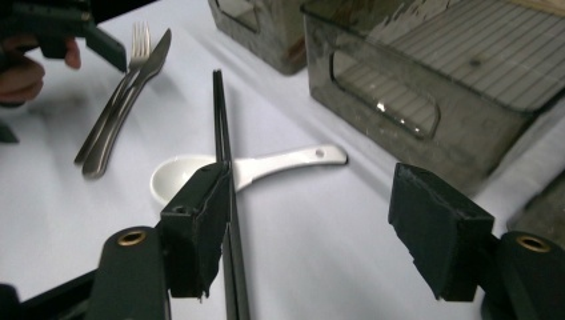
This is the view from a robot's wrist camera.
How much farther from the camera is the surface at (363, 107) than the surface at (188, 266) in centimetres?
Roughly 13.0 cm
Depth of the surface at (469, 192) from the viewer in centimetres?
Roughly 16.7 cm
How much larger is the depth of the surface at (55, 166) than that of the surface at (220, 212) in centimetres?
Roughly 16.4 cm
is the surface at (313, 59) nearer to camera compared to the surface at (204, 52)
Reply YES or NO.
YES
